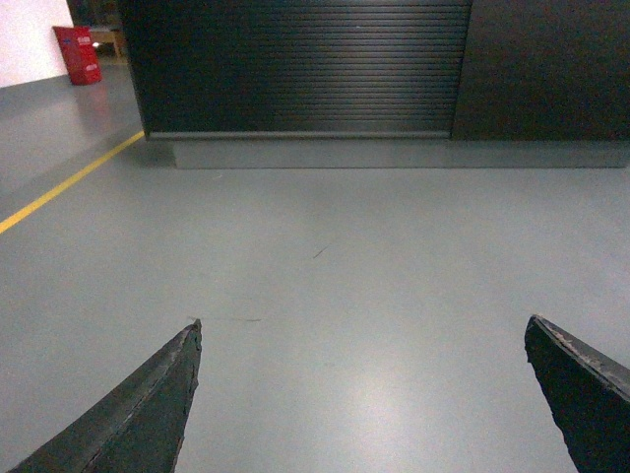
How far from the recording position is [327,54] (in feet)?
4.92

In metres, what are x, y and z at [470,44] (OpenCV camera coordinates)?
(0.539, -0.732, 1.439)

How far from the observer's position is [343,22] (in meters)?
1.44

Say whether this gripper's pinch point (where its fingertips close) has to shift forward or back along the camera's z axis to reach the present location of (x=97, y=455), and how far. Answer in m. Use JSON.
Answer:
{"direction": "back", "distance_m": 0.039}

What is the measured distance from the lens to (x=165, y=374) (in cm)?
8.0

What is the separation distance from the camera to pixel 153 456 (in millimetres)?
77

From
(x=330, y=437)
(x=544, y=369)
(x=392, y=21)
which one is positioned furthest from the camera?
(x=392, y=21)

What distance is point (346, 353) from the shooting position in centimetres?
86.4

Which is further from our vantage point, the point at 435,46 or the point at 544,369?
the point at 435,46

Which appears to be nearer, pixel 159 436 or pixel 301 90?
pixel 159 436

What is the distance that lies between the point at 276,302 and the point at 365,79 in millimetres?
990

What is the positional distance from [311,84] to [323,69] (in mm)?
71

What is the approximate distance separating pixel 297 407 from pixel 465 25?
141.3 centimetres

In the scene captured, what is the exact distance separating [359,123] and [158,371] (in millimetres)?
1640

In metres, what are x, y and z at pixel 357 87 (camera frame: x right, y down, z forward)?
(0.138, -0.620, 1.552)

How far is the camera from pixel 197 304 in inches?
39.86

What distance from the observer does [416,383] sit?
2.618 feet

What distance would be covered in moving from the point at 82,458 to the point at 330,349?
84.0 centimetres

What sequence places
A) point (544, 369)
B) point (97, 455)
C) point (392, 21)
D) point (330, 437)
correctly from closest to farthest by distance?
1. point (97, 455)
2. point (544, 369)
3. point (330, 437)
4. point (392, 21)

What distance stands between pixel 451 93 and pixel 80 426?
169.7 centimetres

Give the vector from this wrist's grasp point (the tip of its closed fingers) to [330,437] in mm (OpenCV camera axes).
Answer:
(4, 319, 597)

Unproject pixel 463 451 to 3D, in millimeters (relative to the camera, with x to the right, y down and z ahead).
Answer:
(238, 353, 668)

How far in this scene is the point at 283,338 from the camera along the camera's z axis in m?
0.90

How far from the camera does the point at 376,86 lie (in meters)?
1.55

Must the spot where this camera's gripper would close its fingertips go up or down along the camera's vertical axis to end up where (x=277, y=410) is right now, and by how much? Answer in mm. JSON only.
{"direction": "down", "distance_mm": 293}

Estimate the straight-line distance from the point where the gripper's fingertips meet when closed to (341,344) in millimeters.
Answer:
812

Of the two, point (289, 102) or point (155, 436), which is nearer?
point (155, 436)
